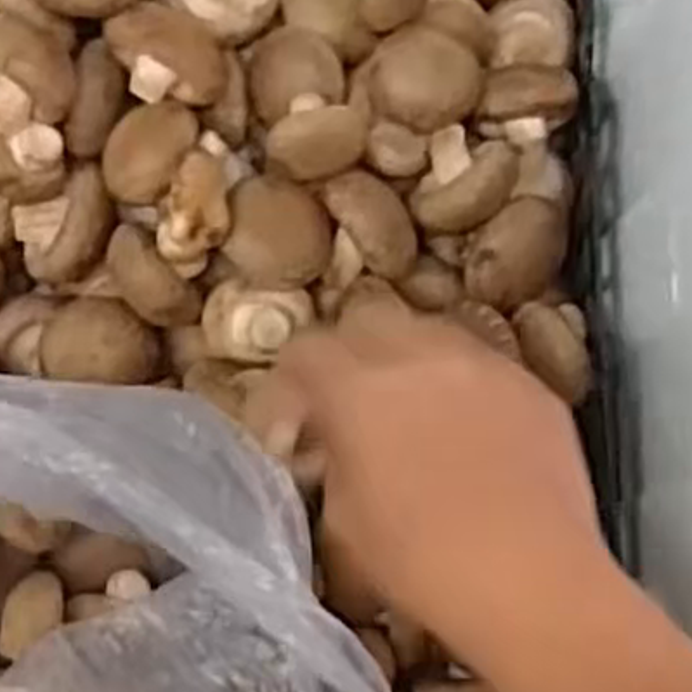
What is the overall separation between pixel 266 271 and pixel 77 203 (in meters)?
0.09

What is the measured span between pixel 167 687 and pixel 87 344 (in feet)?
0.56

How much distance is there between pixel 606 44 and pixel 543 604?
0.28 m

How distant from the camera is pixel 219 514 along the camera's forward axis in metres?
0.35

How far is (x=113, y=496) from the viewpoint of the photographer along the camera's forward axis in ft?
0.98

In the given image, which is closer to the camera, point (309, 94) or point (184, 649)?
point (184, 649)

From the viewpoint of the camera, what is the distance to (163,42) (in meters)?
0.50

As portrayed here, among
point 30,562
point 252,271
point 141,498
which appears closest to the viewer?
point 141,498

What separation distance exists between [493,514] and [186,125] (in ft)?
0.77

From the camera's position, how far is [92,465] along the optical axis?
295 mm

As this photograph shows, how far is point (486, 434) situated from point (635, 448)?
6.44 inches

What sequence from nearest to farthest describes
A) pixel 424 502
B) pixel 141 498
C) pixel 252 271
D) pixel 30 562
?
1. pixel 141 498
2. pixel 424 502
3. pixel 30 562
4. pixel 252 271

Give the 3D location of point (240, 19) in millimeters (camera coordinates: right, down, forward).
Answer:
(-46, -138, 535)

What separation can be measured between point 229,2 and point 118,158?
0.08 m

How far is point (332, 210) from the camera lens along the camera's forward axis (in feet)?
1.71

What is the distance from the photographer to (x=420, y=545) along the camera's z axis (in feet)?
1.24

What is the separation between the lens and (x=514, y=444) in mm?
383

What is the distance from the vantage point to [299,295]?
1.757 feet

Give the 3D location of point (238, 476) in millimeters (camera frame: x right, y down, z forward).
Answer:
(-31, 38, 356)

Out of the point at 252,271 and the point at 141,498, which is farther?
the point at 252,271

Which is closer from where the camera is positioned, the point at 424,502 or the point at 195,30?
the point at 424,502

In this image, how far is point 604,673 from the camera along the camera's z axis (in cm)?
36.1

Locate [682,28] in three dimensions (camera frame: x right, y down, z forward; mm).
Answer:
(120, -113, 470)
